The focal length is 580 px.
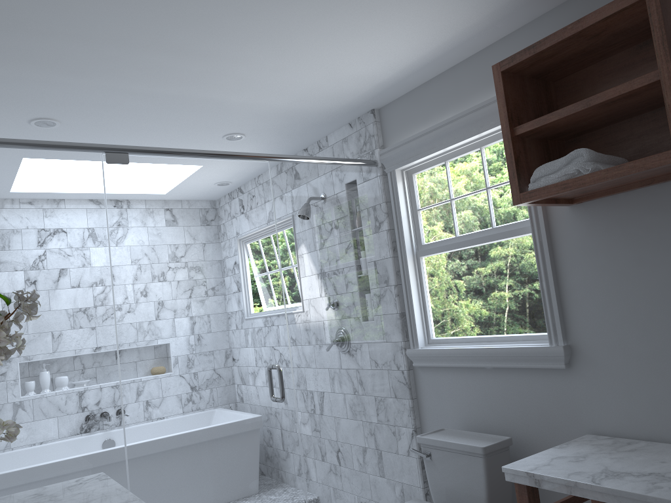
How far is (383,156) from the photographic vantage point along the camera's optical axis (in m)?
3.37

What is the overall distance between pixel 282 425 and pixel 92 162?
4.10 metres

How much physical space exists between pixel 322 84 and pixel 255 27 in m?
0.71

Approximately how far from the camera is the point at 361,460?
5567mm

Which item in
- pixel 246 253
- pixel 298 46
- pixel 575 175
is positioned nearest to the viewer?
pixel 575 175

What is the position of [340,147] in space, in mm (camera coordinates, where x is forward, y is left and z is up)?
(3728, -32, 666)

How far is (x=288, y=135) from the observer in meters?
3.76

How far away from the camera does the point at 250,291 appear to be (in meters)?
7.09

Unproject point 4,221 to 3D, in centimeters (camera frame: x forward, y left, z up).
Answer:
(676, 385, 35)

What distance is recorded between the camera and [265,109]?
324cm

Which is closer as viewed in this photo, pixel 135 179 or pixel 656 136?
pixel 656 136

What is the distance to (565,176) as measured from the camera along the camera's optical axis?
2.07 metres

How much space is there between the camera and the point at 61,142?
2.47 m

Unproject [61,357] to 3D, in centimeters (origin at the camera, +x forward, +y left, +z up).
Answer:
(608, 287, -111)

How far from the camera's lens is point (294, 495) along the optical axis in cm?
560

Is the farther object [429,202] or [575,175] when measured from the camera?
[429,202]

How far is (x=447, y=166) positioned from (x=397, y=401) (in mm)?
3309

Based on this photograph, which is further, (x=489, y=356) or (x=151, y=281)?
(x=151, y=281)

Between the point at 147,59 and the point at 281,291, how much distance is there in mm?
4682

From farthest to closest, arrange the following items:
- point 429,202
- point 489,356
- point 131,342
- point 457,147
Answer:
point 429,202
point 131,342
point 457,147
point 489,356

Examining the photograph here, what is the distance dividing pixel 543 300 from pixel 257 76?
168 cm

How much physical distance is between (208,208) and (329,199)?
70.7 inches

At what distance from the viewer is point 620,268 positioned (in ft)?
7.44
